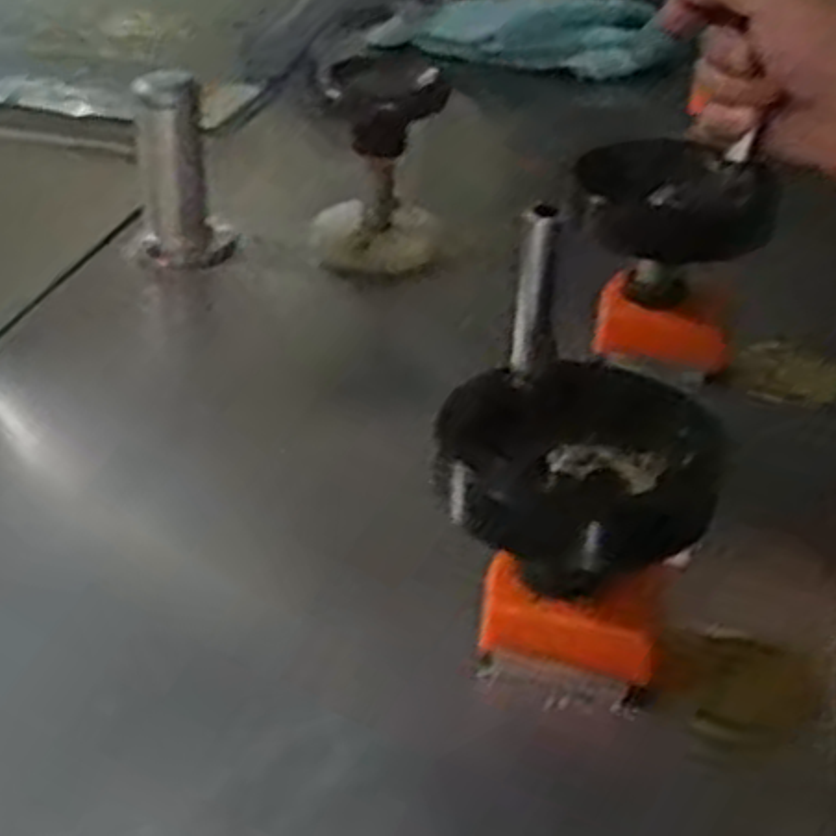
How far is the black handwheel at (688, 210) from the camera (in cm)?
64.2
